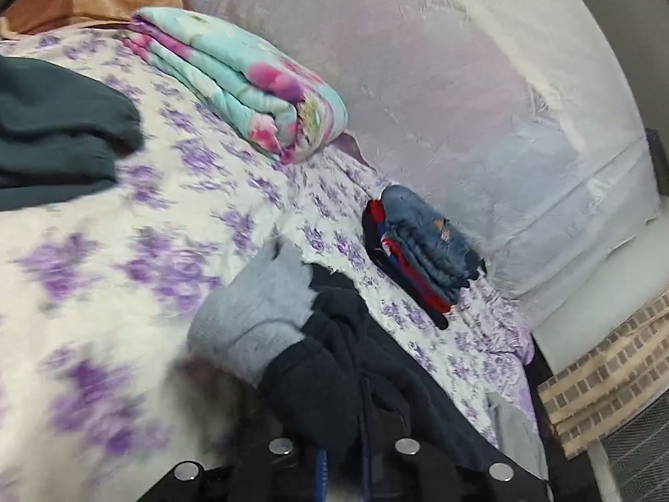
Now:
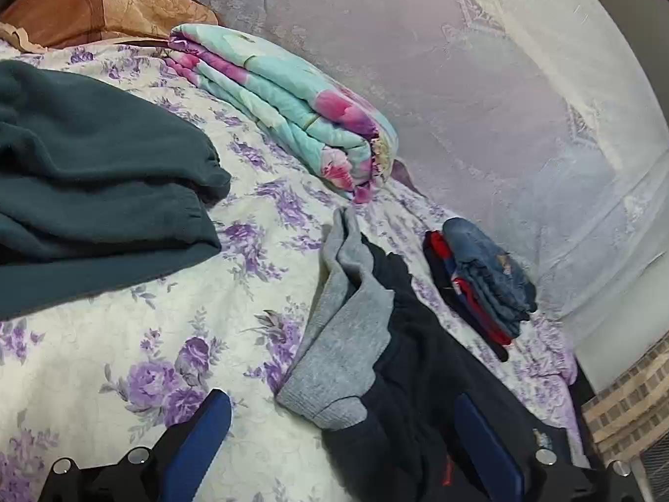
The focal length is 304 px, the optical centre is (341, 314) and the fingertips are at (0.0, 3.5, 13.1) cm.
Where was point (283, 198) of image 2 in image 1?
[192, 153]
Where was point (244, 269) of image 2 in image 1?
[132, 197]
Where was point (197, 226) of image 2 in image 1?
[100, 164]
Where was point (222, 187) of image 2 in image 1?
[130, 138]
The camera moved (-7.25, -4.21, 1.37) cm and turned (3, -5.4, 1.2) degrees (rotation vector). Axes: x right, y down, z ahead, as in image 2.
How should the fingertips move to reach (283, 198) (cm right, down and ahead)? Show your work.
Same point in image 1: (192, 153)
Lens distortion: too large to triangulate
Depth ≈ 25.0 cm
Right of the camera ≈ -5.1 cm
Down from the camera ≈ -10.1 cm
From the fingertips = (right, down, depth) - fingertips = (-5.1, -10.1, 25.0) - (0.0, 3.5, 13.1) = (-5.1, -13.6, 11.9) cm
Between the fingers? no
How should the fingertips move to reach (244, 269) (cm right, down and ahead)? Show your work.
Same point in image 1: (132, 197)
Lens distortion: too large to triangulate
Depth ≈ 16.3 cm
Right of the camera ≈ -5.4 cm
Down from the camera ≈ -2.5 cm
From the fingertips = (right, down, depth) - fingertips = (-5.4, -2.5, 16.3) - (0.0, 3.5, 13.1) = (-5.4, -6.0, 3.2) cm
Between the fingers? no
